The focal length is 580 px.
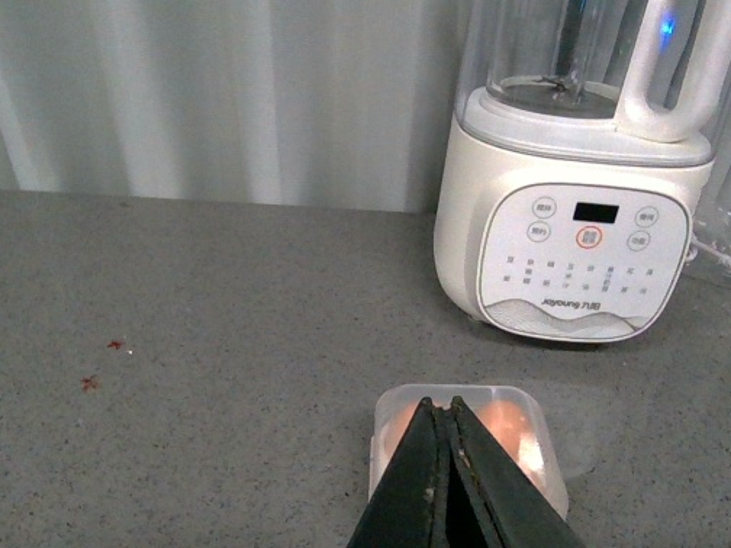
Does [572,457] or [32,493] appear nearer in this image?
[32,493]

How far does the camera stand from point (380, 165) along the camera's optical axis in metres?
0.69

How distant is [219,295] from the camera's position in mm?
545

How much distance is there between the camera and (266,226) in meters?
0.68

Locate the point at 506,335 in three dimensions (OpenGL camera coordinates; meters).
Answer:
(0.124, -0.054, -0.501)

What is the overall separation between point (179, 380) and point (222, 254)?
208 mm

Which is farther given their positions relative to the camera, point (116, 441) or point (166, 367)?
point (166, 367)

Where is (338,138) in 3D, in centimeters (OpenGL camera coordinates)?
(-3.1, 15.7, -68.2)

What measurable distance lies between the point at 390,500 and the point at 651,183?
390 mm

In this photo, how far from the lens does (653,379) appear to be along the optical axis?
1.497 ft

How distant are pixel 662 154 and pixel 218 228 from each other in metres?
0.47

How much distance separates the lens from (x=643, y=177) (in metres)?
0.40

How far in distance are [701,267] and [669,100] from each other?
0.835 ft

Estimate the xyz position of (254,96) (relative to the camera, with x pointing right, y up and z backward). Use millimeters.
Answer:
(-125, 200, -664)

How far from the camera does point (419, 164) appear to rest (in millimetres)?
686

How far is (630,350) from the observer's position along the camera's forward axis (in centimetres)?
49.0

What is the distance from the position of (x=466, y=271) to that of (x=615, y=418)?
15.6cm

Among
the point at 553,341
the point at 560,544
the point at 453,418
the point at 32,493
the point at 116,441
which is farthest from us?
the point at 553,341

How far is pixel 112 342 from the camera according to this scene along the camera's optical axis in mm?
474

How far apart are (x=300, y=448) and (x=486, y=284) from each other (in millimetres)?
186

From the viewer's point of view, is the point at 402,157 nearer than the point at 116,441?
No

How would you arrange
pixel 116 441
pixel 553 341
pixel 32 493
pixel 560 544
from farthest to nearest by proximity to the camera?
pixel 553 341 → pixel 116 441 → pixel 32 493 → pixel 560 544

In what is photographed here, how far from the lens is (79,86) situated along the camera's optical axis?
67.3 centimetres
